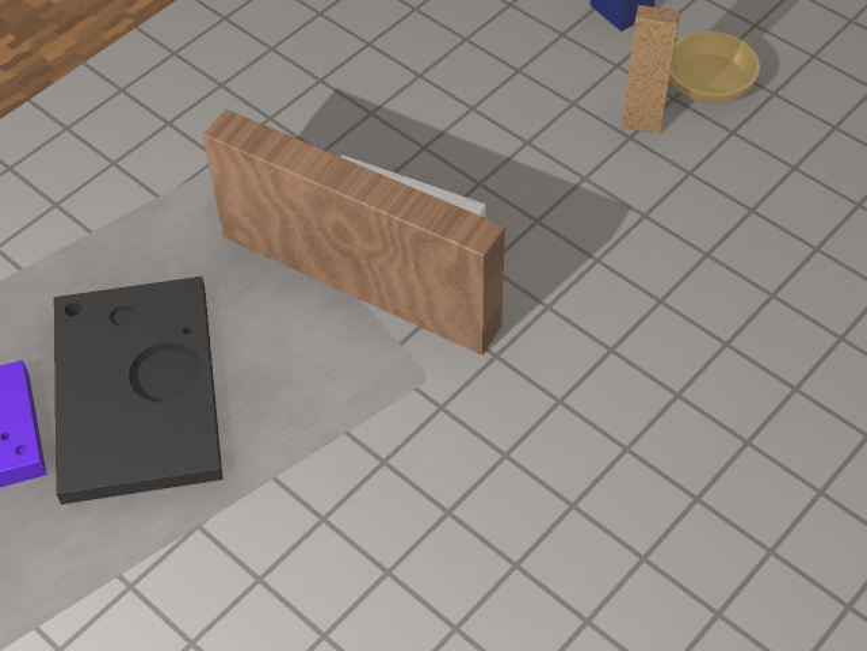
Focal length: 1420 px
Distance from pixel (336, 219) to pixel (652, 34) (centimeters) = 26.4 centimeters
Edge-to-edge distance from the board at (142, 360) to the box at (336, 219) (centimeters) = 4.3 centimeters
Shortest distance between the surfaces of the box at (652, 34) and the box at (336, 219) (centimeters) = 20.8 centimeters
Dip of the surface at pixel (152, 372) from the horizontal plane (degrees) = 0 deg
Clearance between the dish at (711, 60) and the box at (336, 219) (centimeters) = 25.2 centimeters
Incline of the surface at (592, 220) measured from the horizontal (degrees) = 0 deg
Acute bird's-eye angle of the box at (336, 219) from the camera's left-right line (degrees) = 30 deg
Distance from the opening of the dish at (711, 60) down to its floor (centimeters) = 1.5 centimeters
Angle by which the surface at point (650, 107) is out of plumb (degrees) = 0 deg
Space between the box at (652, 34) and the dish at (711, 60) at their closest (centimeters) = 2.2 centimeters
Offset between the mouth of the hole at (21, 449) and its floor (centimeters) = 0.4 centimeters
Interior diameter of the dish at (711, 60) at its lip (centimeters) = 6.5 centimeters
